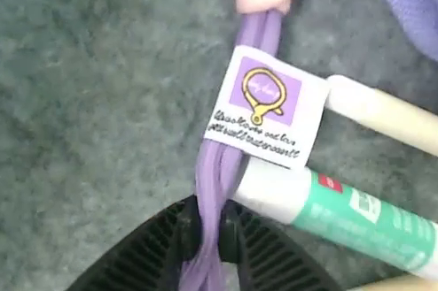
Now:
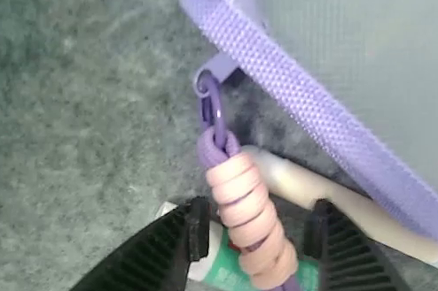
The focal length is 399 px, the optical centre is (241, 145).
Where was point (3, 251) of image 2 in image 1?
[85, 211]
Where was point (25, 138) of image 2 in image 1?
[107, 91]
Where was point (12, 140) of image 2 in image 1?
[95, 93]
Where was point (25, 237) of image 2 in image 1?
[106, 195]
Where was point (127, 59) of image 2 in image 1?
[207, 3]
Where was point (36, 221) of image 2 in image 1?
[118, 177]
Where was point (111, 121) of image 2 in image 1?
[191, 69]
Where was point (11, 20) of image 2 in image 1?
out of view
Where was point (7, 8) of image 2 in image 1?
out of view
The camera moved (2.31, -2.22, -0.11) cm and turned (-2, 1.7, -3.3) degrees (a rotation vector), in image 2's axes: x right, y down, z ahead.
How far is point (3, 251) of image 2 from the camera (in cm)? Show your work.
Same point in image 1: (85, 211)
Lens distortion: small
Corrected for the turn = (85, 211) rotated by (2, -1.7, 3.3) degrees = (69, 188)
Disparity in x = 69 − 3 = 66 px
Pixels from centre = 69 − 241 = -172 px
Depth = (focal length × move right − pixels from centre × move ahead) ÷ disparity = (399 × 2.31 − (-172) × (-0.11)) ÷ 66 = (921.69 − 18.92) ÷ 66 = 902.77 ÷ 66 = 13.7 cm
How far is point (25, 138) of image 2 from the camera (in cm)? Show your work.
Same point in image 1: (107, 91)
Lens distortion: small
Corrected for the turn = (107, 91) rotated by (2, -1.7, 3.3) degrees = (97, 68)
Disparity in x = 97 − 25 = 72 px
Pixels from centre = 97 − 241 = -144 px
Depth = (focal length × move right − pixels from centre × move ahead) ÷ disparity = (399 × 2.31 − (-144) × (-0.11)) ÷ 72 = (921.69 − 15.84) ÷ 72 = 905.85 ÷ 72 = 12.6 cm
